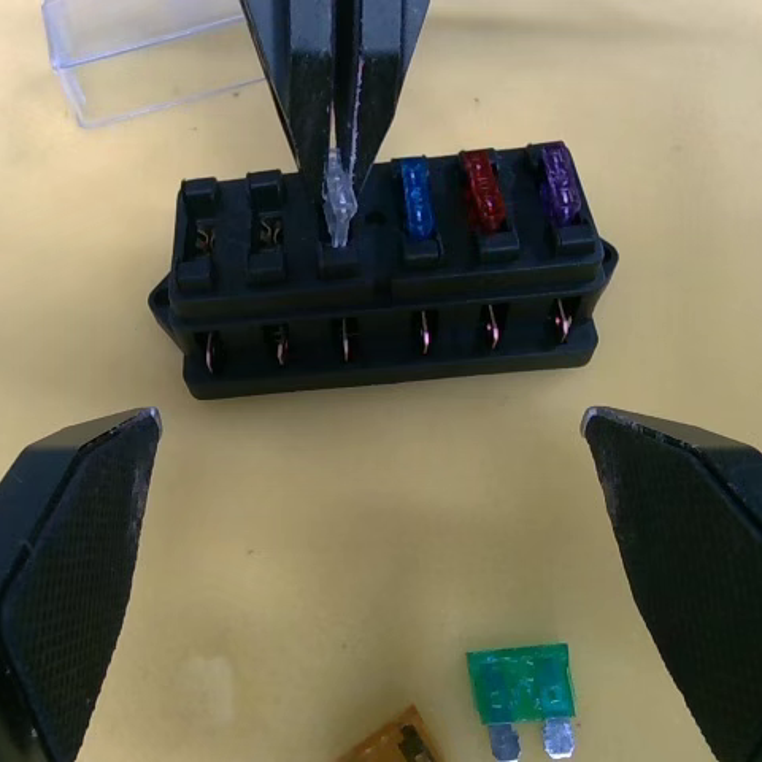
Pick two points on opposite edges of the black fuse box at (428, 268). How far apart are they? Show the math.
Real size: about 11.4 cm
Endpoints: (150, 295), (615, 250)
Size in the image = sqrt((615 - 150)^2 + (295 - 250)^2) = 467 px
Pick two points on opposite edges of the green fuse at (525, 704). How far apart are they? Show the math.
Real size: about 1.7 cm
Endpoints: (478, 709), (573, 700)
Size in the image = sqrt((573 - 478)^2 + (709 - 700)^2) = 95 px
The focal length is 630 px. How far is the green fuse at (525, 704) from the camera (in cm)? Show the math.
Distance from the camera = focal length * real size / size in the image = 630 * 1.7 / 95 = 11.3 cm
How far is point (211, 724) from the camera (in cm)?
11.8
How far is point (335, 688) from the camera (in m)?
0.119
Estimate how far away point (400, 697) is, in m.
0.117
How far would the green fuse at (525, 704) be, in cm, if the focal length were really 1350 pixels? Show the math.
Distance from the camera = focal length * real size / size in the image = 1350 * 1.7 / 95 = 24.2 cm
